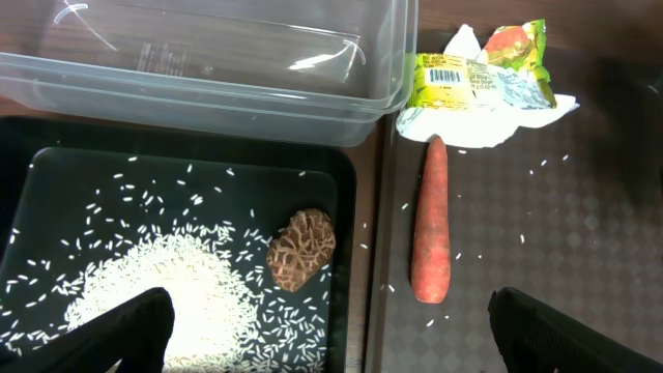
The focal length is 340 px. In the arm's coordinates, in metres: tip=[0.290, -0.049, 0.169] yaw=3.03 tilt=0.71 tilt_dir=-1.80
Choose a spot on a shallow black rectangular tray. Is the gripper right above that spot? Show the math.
Shallow black rectangular tray: at (28, 135)
Spot straight below the gripper: (310, 283)
Error right in the image ≈ -0.217 m
Error up in the image ≈ 0.106 m
Image right, in the arm's axes = (cos(yaw), sin(yaw)) = (cos(3.03), sin(3.03)) = (-0.994, 0.111)
Image up, in the arm's axes = (-sin(yaw), cos(yaw)) = (-0.111, -0.994)
Move = error right × image right + error up × image up = -0.217 × (-0.994, 0.111) + 0.106 × (-0.111, -0.994) = (0.204, -0.129) m
Target = tip + move = (0.290, -0.049) + (0.204, -0.129) = (0.494, -0.178) m
Length of the move = √(0.204² + (-0.129)²) = 0.241 m
Lined up (within 0.02 m)? 0.241 ≥ 0.02, so no
